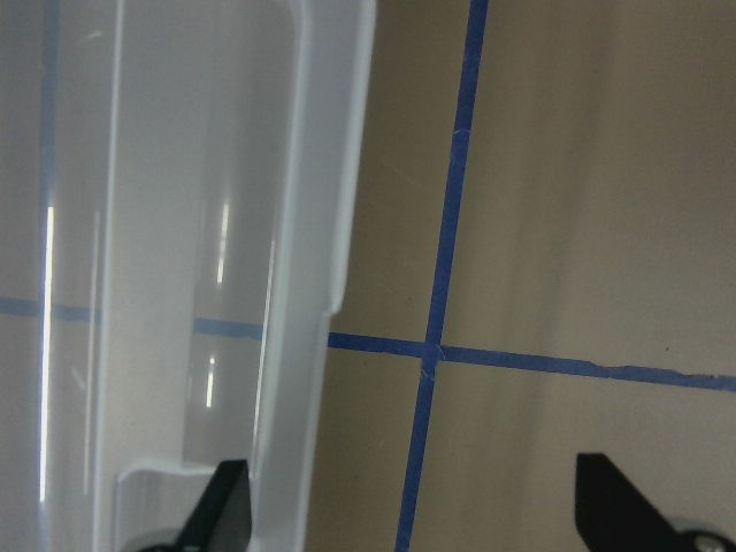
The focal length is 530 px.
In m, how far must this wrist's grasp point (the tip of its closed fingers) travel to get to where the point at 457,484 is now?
0.22

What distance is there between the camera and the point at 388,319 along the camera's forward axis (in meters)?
0.34

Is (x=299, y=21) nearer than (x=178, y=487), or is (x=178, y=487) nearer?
(x=299, y=21)

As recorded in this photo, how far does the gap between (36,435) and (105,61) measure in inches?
9.35

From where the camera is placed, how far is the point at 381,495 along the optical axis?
1.169ft

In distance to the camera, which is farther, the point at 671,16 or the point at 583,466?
the point at 671,16

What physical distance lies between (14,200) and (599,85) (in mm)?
352

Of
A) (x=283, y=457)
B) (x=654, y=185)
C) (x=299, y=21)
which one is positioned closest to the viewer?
(x=299, y=21)

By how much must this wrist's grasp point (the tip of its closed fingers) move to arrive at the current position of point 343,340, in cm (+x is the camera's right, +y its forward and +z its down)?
(-2.9, 17.7, -1.7)

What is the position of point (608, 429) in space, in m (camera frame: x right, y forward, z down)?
(0.156, 0.351, 0.101)

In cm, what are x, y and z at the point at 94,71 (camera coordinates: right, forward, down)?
(-15.8, 30.5, -11.7)

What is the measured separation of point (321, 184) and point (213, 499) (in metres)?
0.22

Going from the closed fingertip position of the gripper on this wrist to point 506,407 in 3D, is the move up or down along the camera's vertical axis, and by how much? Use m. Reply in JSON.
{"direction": "down", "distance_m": 0.028}

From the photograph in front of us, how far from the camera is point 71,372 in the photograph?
33.6cm

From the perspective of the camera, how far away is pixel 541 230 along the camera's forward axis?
32.7cm

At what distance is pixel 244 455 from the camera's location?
349 millimetres

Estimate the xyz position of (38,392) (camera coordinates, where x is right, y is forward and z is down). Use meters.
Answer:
(-0.211, 0.338, 0.074)

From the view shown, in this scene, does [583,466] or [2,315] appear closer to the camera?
[583,466]

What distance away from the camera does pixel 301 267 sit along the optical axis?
328mm

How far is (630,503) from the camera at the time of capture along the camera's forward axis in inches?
4.61

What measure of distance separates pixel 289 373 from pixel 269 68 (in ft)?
0.60

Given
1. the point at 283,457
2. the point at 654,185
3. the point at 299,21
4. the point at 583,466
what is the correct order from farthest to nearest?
the point at 283,457
the point at 654,185
the point at 299,21
the point at 583,466

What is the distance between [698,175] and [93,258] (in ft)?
1.21

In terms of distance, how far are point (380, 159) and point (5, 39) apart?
0.22 metres

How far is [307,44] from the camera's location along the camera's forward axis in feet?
1.00

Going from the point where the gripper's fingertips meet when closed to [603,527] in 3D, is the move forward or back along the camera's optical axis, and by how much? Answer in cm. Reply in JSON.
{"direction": "back", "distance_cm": 3.1}

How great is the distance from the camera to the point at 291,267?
0.33 m
